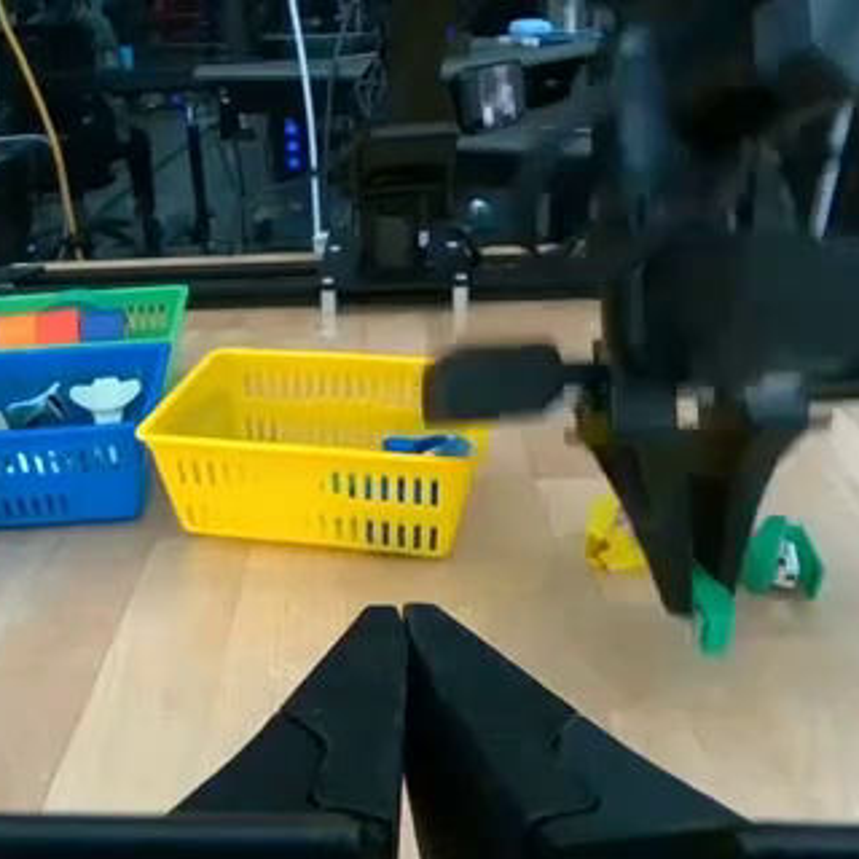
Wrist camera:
Would taping a card over the left half of the image leave the green basket at pixel 135,304 mostly uncovered?
no
With col = 1 - int(2 * x / width), which index would the green basket at pixel 135,304 get, column 0 or column 1?
column 1
In a right-to-left scan of the image, is the blue basket at pixel 65,473 met after or before the midpoint?
after
If the blue basket at pixel 65,473 were pushed a little toward the left edge of the frame, would it get farther from the centre?
yes
